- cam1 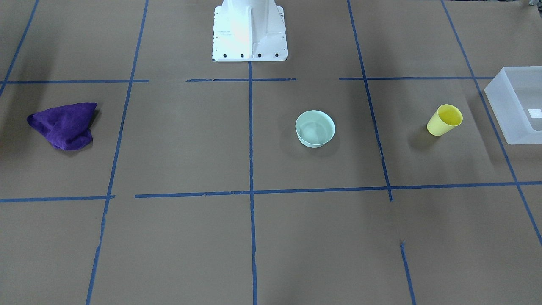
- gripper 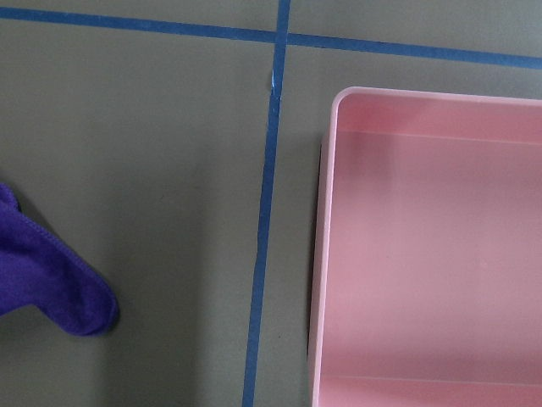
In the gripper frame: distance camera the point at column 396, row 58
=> around 351 millimetres
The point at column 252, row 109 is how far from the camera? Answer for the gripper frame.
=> around 350 millimetres
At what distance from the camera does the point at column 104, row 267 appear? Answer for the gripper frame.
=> around 351 millimetres
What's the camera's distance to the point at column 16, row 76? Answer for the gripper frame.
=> around 346 millimetres
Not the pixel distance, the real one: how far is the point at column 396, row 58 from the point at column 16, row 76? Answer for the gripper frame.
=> around 339 millimetres
